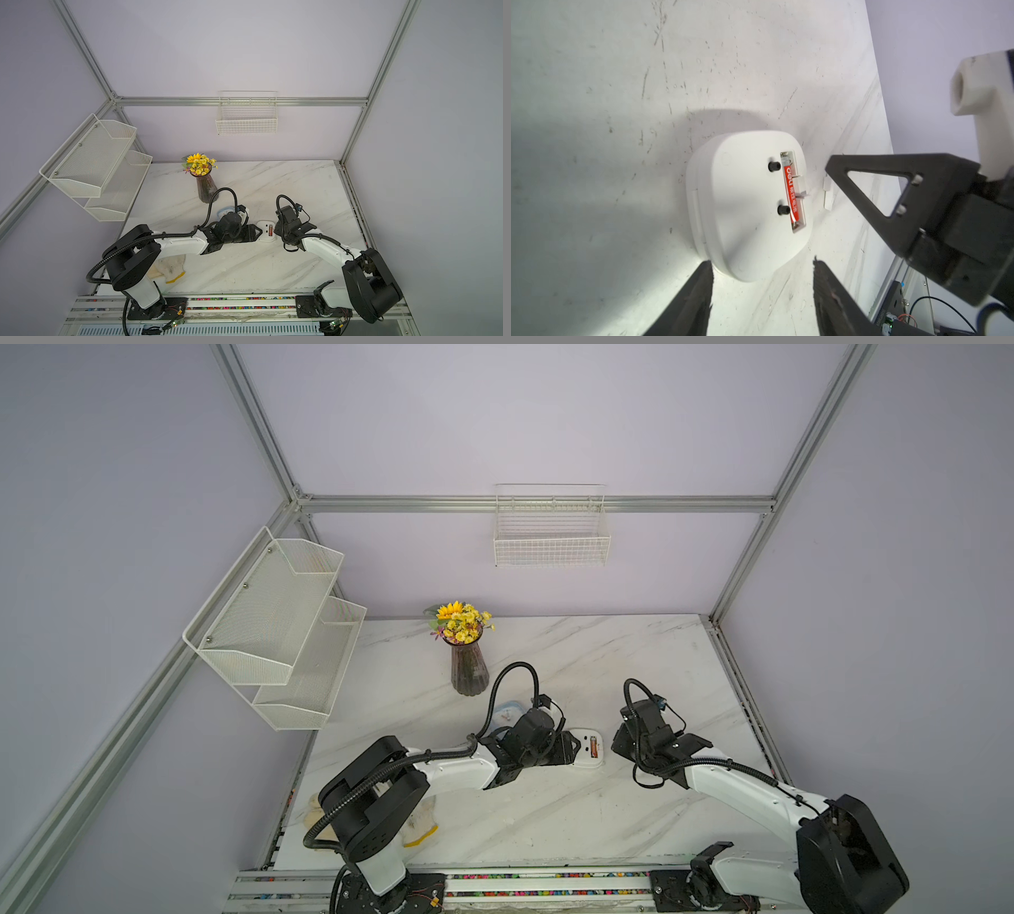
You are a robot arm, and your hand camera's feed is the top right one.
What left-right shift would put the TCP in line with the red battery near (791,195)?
right by 20 mm
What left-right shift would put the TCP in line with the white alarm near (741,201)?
left by 14 mm
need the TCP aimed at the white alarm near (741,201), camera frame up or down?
up
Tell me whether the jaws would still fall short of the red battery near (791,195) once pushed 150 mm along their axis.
no
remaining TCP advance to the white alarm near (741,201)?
32 mm
